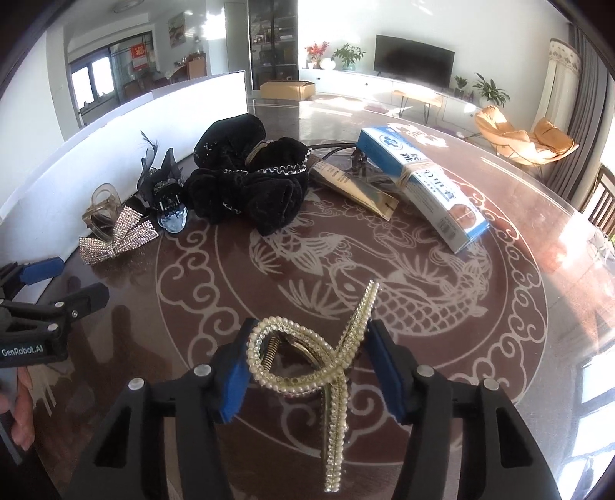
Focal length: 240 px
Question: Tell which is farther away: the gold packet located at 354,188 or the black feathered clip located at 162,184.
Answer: gold packet

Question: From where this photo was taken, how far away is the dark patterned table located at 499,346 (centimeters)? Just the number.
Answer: 11.4

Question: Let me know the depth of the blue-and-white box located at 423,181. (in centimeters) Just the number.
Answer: 16.7

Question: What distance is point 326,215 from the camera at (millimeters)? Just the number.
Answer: 188

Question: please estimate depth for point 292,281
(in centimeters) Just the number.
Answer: 14.8

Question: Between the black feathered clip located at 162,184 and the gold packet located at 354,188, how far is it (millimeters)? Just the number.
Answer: 160

